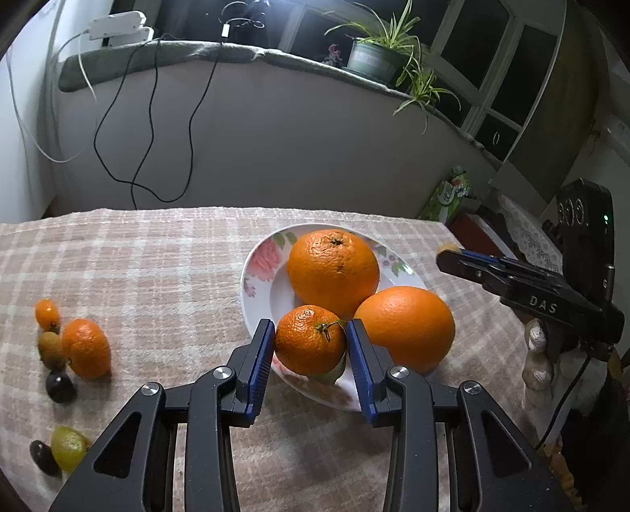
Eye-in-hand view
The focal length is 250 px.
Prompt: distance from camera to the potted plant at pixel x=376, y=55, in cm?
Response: About 46 cm

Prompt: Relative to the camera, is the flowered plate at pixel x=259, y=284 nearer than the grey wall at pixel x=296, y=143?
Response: Yes

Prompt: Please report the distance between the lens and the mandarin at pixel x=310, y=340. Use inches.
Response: About 4 in

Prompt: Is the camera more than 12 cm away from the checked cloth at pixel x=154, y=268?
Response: Yes

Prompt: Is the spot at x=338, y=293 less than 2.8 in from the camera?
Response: No

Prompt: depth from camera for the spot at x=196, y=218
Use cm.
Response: About 25 cm

